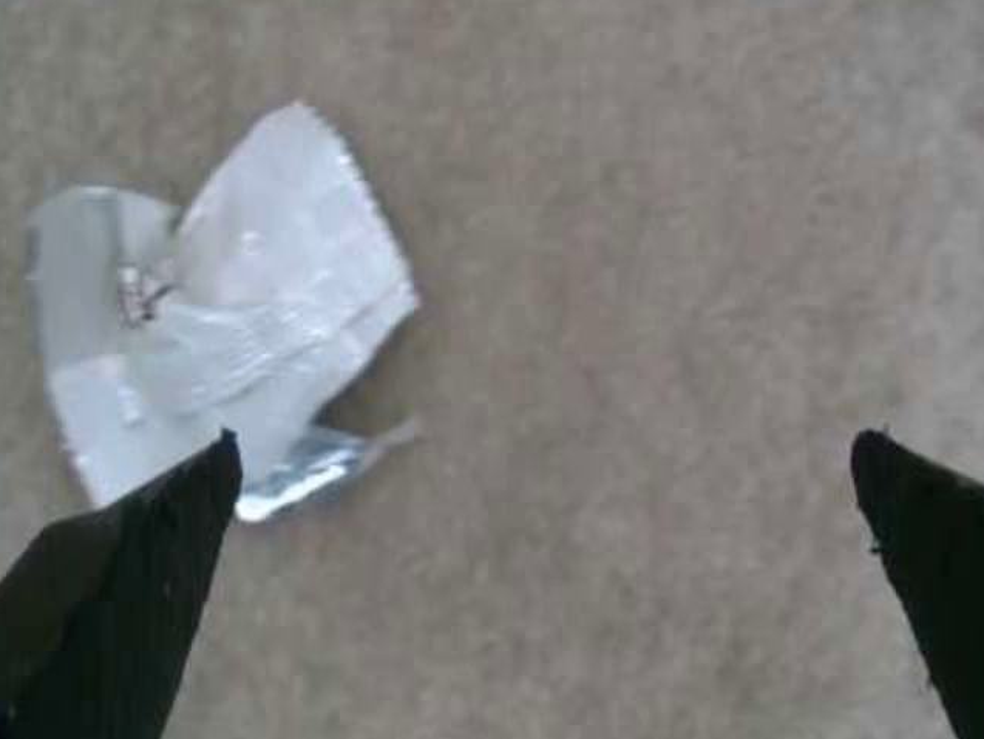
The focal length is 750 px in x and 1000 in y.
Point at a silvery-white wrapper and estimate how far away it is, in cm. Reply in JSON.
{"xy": [234, 313], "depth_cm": 16.2}
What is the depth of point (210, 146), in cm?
17.7
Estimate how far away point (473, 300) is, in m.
0.187
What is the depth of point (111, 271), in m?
0.161
